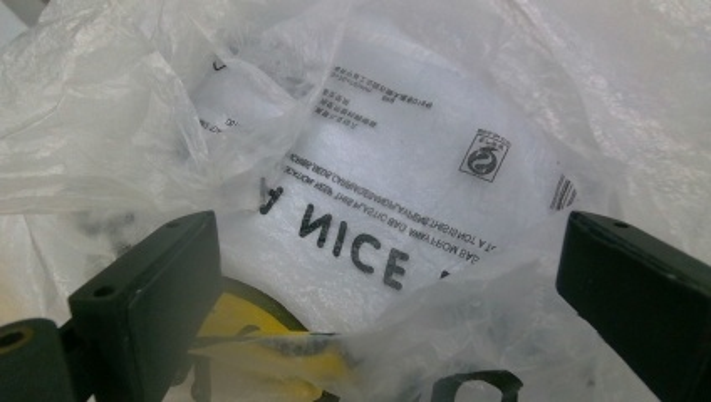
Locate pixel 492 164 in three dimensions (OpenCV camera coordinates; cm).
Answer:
(5.9, -1.6, 15.5)

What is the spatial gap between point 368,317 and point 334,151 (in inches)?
2.94

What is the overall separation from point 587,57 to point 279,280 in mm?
181

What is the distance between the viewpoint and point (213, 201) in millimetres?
160

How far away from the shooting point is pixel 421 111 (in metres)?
0.170

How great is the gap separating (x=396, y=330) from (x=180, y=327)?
0.263 ft

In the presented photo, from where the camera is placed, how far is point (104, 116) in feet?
0.441

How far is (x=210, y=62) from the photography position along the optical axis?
0.192 meters

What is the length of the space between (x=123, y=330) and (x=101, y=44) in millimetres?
123

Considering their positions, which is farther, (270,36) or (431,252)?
(270,36)

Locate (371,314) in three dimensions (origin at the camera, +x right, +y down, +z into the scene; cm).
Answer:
(0.7, 4.3, 14.1)

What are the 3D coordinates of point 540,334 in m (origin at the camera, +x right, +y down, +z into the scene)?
(0.061, 0.043, 0.119)

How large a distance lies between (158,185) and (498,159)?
0.468 ft

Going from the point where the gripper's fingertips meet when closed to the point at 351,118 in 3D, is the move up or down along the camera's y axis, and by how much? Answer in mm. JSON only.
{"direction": "up", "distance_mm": 48}

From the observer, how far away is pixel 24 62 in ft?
0.419

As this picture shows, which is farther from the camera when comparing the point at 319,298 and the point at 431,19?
the point at 431,19

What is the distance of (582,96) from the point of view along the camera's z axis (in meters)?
0.169

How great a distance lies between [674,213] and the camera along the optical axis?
14.6 centimetres

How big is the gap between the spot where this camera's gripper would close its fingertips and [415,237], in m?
0.039

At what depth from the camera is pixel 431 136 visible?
164 millimetres

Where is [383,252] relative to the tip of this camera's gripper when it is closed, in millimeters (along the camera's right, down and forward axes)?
(3, 12, 36)

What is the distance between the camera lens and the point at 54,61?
0.423 feet

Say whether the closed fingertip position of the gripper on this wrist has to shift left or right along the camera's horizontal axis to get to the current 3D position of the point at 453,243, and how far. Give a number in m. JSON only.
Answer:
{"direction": "right", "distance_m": 0.031}

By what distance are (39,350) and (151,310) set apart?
1.7 cm

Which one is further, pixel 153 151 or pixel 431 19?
pixel 431 19
